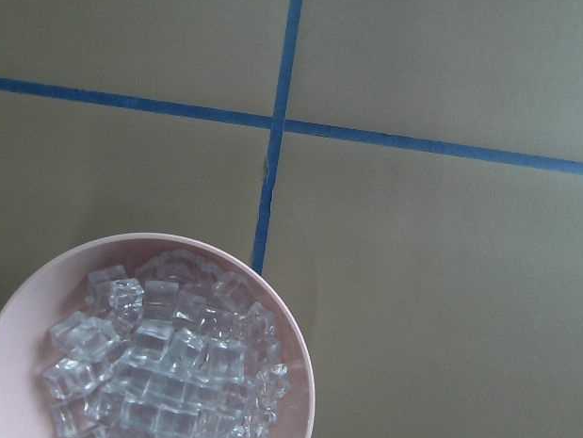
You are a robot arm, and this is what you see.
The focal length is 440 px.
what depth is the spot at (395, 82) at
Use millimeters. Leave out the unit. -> 361
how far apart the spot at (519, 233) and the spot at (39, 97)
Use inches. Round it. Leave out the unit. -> 16
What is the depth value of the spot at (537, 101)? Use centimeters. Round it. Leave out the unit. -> 36
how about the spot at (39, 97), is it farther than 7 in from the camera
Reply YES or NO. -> YES.
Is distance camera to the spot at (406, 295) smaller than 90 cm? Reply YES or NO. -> YES.
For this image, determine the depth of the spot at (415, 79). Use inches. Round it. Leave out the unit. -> 14
